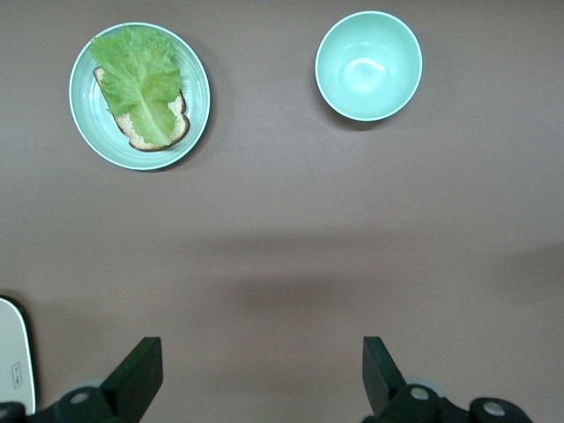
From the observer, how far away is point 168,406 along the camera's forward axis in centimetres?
56.2

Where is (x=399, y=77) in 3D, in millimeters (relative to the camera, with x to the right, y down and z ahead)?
(154, -185, 455)

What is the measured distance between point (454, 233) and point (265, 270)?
0.288 metres

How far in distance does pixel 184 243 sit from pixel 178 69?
0.250 m

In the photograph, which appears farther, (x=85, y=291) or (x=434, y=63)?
(x=85, y=291)

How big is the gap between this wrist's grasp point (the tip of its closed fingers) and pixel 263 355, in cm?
41.3

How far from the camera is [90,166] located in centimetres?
51.2

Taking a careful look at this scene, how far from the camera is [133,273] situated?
1.747 feet

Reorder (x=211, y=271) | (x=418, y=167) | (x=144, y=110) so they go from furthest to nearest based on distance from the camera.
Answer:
(x=211, y=271), (x=418, y=167), (x=144, y=110)

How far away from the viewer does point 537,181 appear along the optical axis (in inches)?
19.40

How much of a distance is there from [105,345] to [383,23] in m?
0.630

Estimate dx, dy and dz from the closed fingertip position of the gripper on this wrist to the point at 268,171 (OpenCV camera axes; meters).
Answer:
(-0.014, -0.127, 0.340)

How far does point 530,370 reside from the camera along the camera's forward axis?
0.532 metres

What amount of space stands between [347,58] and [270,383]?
0.506 m

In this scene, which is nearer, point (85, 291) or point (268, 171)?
point (268, 171)

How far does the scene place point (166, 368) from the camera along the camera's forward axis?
21.75 inches

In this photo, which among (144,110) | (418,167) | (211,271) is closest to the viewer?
(144,110)

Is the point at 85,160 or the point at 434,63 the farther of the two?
the point at 85,160

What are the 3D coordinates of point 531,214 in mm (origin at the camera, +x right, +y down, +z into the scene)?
(365, -1, 499)

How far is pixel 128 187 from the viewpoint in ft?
1.686

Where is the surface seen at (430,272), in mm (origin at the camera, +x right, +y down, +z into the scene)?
(221, 87, 517)

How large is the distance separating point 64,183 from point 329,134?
1.332 feet

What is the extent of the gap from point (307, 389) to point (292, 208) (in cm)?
29.5

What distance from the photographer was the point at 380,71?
46.7 centimetres

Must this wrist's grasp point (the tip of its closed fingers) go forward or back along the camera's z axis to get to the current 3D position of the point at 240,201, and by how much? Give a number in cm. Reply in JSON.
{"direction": "forward", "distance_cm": 34.7}

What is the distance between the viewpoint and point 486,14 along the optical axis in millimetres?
465

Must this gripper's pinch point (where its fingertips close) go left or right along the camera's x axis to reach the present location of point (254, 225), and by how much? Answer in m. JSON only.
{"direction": "left", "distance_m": 0.036}
